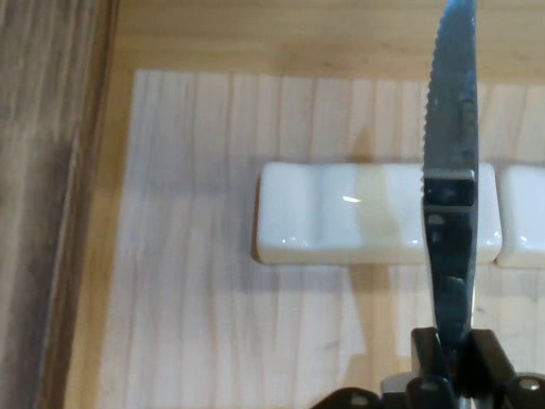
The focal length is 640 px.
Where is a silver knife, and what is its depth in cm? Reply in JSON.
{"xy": [451, 132], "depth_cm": 15.5}
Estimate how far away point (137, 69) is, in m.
0.310
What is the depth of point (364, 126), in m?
0.307
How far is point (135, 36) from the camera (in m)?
0.286
